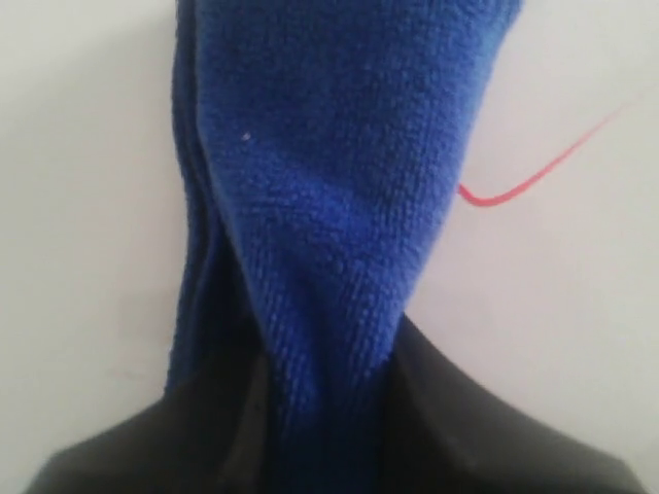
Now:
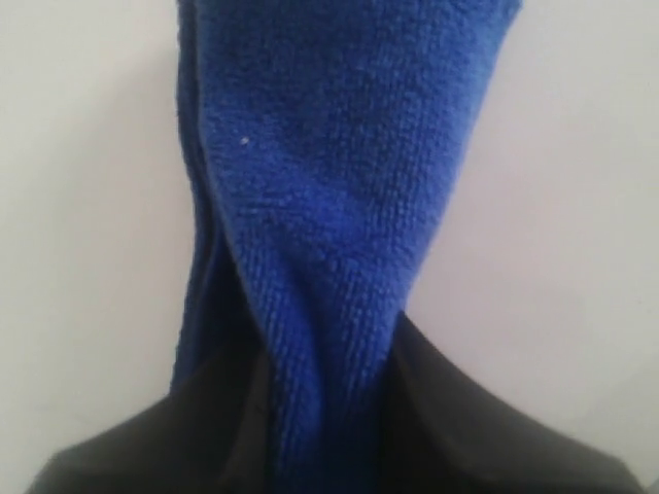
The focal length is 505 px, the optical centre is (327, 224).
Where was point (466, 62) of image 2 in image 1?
moved
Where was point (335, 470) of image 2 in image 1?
moved
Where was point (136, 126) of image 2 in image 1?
hidden
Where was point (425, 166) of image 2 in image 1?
moved
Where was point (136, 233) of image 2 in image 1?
hidden
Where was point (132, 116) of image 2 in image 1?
hidden
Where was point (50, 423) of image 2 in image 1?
[101, 396]
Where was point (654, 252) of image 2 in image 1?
out of view
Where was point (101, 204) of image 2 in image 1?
hidden
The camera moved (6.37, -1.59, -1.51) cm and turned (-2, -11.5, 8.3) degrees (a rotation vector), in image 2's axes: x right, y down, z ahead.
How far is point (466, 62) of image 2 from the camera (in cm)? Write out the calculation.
In image 1: it moved, so can't triangulate
Depth ≈ 10.4 cm
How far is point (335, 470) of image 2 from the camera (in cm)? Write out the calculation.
In image 1: it moved, so can't triangulate
Depth ≈ 9.8 cm
